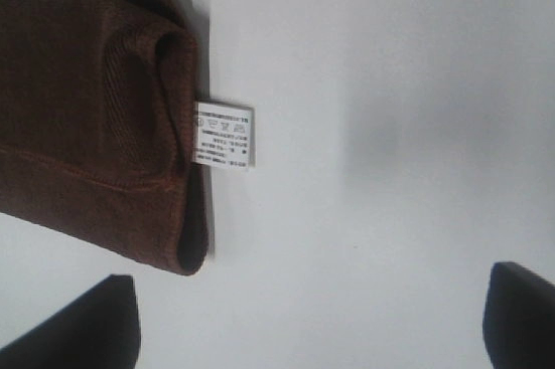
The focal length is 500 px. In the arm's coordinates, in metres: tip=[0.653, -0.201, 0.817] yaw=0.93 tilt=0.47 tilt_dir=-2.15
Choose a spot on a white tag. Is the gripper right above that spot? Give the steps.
White tag: at (223, 127)
Spot straight below the gripper: (392, 196)
Gap right in the image ≈ -0.071 m
Gap up in the image ≈ 0.015 m
Image right, in the arm's axes = (cos(yaw), sin(yaw)) = (cos(0.93), sin(0.93)) = (0.598, 0.802)
Image up, in the arm's axes = (-sin(yaw), cos(yaw)) = (-0.802, 0.598)
Move = gap right × image right + gap up × image up = -0.071 × (0.598, 0.802) + 0.015 × (-0.802, 0.598) = (-0.054, -0.048) m
Target = tip + move = (0.653, -0.201) + (-0.054, -0.048) = (0.599, -0.249) m
Length of the move = √((-0.054)² + (-0.048)²) = 0.072 m
Lined up (within 0.02 m)? 0.072 ≥ 0.02, so no
